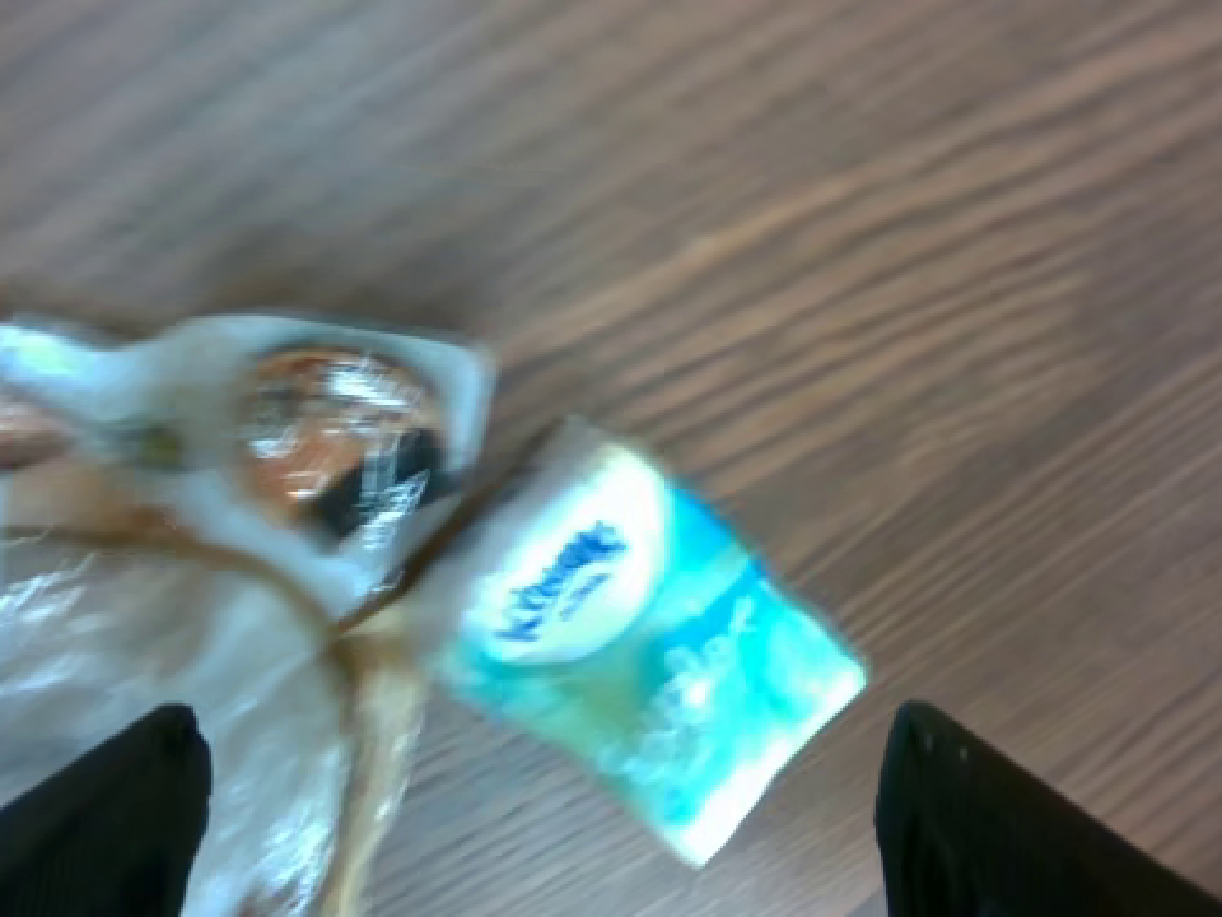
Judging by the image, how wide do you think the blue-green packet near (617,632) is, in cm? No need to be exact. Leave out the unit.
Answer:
7
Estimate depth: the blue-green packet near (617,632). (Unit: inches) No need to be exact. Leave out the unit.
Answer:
6
